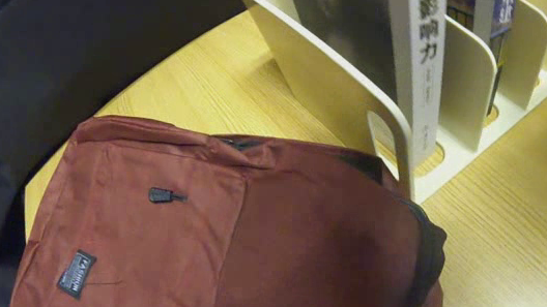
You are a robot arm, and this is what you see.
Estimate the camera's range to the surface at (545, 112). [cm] 26 cm
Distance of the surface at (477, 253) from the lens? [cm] 22 cm
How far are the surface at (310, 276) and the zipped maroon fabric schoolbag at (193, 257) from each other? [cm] 11 cm
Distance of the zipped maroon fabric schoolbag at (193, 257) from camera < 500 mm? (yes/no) yes
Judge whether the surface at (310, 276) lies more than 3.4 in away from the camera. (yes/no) yes
